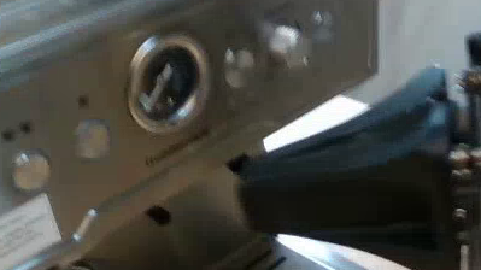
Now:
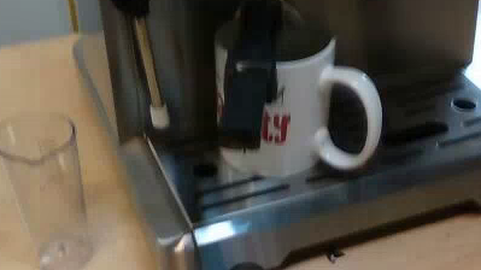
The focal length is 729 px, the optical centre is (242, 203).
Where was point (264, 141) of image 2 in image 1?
out of view
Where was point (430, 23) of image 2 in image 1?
[232, 206]
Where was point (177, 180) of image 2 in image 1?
out of view
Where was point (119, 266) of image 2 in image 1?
out of view
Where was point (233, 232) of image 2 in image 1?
out of view
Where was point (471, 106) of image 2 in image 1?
out of view
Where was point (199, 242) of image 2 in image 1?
out of view
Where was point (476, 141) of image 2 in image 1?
out of view
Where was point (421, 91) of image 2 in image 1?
out of view
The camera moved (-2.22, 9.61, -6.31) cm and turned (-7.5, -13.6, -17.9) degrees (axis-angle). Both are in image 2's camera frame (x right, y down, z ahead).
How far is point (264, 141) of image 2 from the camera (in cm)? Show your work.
Match in image 1: out of view, so can't triangulate
Depth ≈ 49.3 cm
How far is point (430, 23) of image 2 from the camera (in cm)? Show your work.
Match in image 1: (232, 206)
Lens distortion: small
Corrected for the turn = (232, 206) rotated by (7.5, 13.6, 17.9) degrees = (421, 134)
Disparity in y = 134 - 23 = 111 px
Pixels from centre = 134 - 203 = -69 px
Depth = (focal length · move down - pixels from centre · move ahead) / disparity = (729 · 9.61 - (-69) · (-6.31)) / 111 = (7005.69 - 435.39) / 111 = 6570.3 / 111 = 59.2 cm
